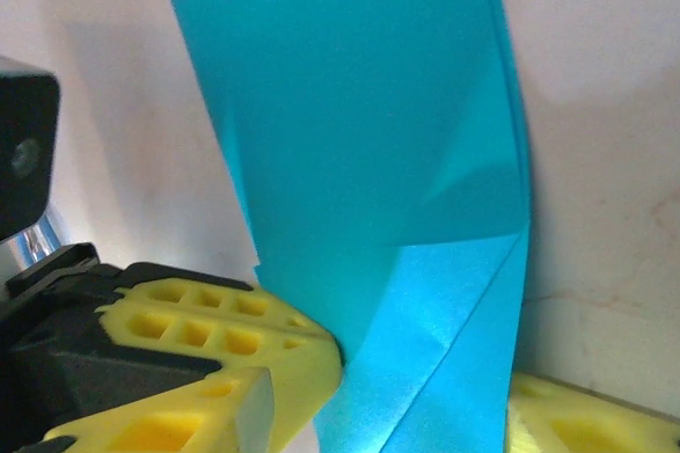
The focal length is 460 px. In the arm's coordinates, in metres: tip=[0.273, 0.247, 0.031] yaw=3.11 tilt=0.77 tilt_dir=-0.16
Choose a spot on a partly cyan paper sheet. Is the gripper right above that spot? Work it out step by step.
Partly cyan paper sheet: at (356, 71)
Where the gripper would land: (429, 350)
Gap right in the image ≈ -0.023 m
Gap up in the image ≈ 0.061 m
Image right, in the arm's axes = (cos(yaw), sin(yaw)) = (cos(3.11), sin(3.11)) = (-1.000, 0.032)
Image up, in the arm's axes = (-sin(yaw), cos(yaw)) = (-0.032, -1.000)
Move = gap right × image right + gap up × image up = -0.023 × (-1.000, 0.032) + 0.061 × (-0.032, -1.000) = (0.021, -0.062) m
Target = tip + move = (0.273, 0.247) + (0.021, -0.062) = (0.294, 0.185) m
Length of the move = √(0.021² + (-0.062)²) = 0.065 m
Lined up (within 0.02 m)? 0.065 ≥ 0.02, so no
